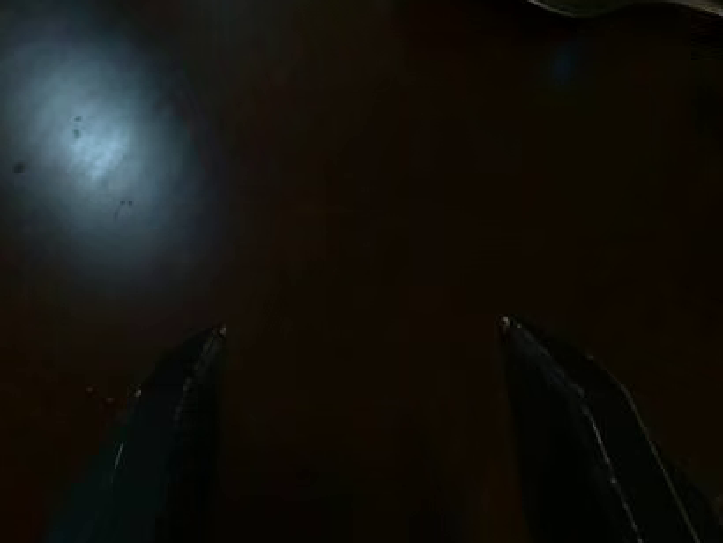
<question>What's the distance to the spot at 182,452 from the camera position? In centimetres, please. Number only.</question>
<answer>8.0</answer>
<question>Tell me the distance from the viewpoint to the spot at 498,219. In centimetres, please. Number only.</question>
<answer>18.2</answer>
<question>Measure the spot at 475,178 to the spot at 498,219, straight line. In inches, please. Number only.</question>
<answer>0.6</answer>
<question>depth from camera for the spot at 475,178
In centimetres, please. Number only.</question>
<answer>19.1</answer>
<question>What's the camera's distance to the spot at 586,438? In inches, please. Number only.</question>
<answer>3.2</answer>
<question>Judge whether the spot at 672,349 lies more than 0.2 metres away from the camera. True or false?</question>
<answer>false</answer>
